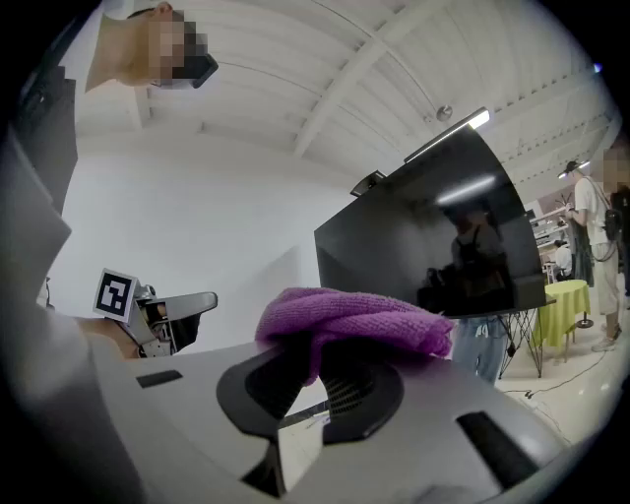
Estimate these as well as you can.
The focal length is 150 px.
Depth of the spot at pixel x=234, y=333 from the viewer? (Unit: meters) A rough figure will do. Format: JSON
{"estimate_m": 0.9}
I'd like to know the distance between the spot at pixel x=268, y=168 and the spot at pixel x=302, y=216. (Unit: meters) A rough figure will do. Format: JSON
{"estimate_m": 0.6}
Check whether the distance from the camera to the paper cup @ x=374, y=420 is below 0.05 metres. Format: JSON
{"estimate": null}
